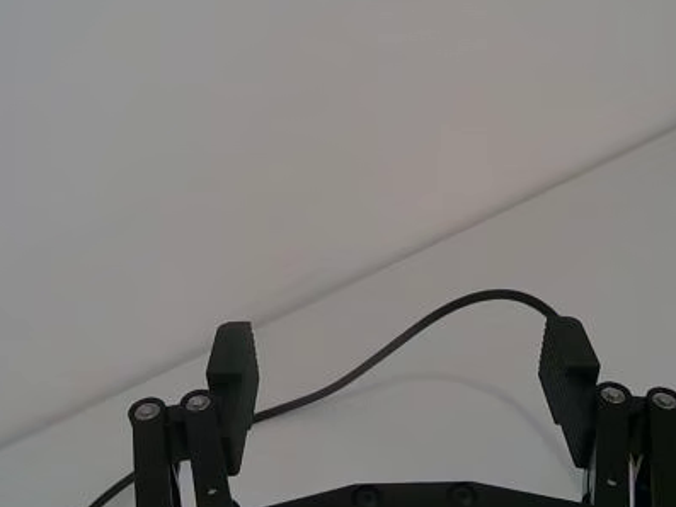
The camera depth at the surface at x=286, y=286 is forty-six centimetres.
In the depth comparison of the surface at x=351, y=410 and the surface at x=520, y=266, the closer one is the surface at x=351, y=410.
The surface at x=635, y=203 is at a depth of fifty centimetres.
